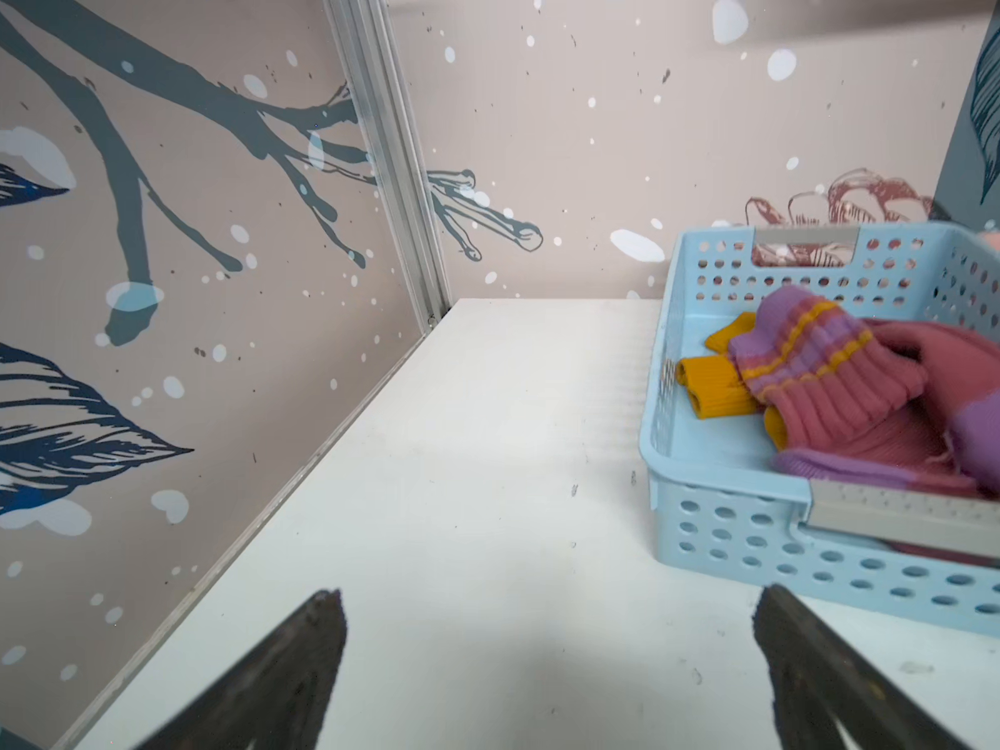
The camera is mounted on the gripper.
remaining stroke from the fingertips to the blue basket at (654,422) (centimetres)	10.2
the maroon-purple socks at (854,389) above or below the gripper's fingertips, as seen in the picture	above
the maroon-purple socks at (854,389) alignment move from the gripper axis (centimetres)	right: 16.6, down: 2.4
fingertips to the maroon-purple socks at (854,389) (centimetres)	21.4
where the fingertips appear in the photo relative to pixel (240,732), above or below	above
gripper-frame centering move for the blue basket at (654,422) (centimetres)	right: 5.2, down: 2.2
